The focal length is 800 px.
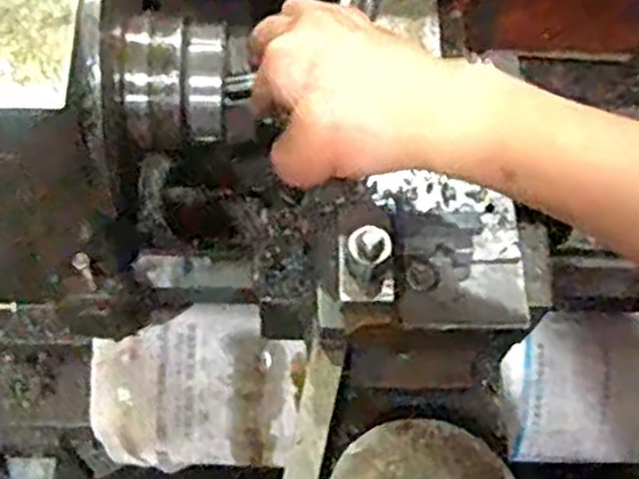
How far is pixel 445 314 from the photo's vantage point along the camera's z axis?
16.86 inches

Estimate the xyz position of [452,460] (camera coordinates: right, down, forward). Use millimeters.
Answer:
(69, 115, 413)

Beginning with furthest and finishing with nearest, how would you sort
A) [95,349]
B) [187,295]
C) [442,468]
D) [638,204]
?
1. [95,349]
2. [187,295]
3. [442,468]
4. [638,204]

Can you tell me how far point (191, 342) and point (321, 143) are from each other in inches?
9.96

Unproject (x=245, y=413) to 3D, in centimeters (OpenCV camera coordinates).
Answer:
(-5.5, 13.1, 59.3)

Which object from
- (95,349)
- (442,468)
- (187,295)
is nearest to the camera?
(442,468)

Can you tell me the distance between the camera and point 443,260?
0.44 m

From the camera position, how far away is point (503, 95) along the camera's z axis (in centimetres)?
34.6

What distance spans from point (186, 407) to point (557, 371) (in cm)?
27.5

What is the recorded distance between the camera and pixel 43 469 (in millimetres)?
623

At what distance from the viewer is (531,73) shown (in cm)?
77.8

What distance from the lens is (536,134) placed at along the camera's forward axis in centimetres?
34.2

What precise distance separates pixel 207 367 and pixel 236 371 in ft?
0.07

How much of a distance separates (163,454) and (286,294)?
20.9 centimetres

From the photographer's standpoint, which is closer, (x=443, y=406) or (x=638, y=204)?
(x=638, y=204)

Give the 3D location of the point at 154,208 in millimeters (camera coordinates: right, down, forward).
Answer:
(-103, -19, 502)

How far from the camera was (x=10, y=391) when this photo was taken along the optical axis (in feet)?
1.96

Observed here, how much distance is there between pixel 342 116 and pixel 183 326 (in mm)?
268

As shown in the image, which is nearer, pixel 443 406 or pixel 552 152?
pixel 552 152

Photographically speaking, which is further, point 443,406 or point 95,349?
point 95,349

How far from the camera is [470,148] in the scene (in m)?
0.36

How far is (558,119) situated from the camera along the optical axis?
0.34 metres

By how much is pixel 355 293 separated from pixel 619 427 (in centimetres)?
32.6
